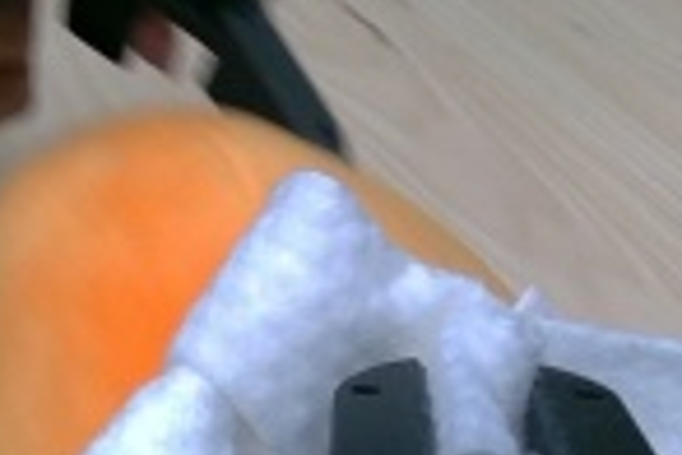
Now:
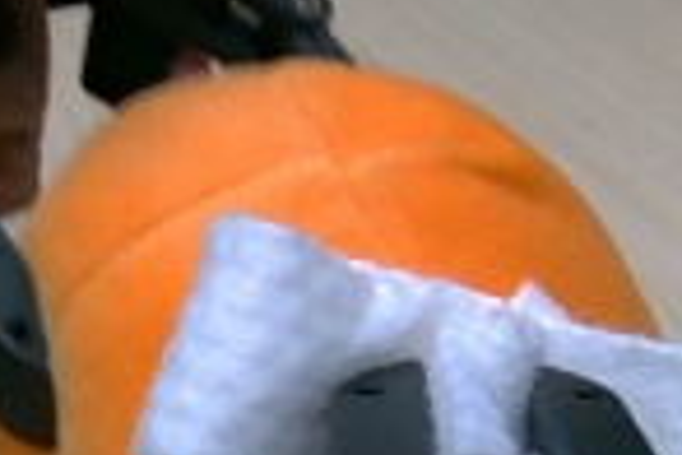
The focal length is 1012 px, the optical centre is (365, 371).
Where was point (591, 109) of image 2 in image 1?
[584, 14]
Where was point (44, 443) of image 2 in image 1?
moved
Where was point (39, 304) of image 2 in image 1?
moved
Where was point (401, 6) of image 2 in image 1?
out of view
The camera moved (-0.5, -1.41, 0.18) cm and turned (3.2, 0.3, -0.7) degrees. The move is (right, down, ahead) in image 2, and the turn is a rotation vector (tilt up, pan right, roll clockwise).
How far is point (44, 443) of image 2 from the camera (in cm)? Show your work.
In image 1: it moved, so can't triangulate
Depth ~ 13.6 cm
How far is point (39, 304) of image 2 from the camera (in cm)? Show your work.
In image 1: it moved, so can't triangulate
Depth ~ 13.6 cm
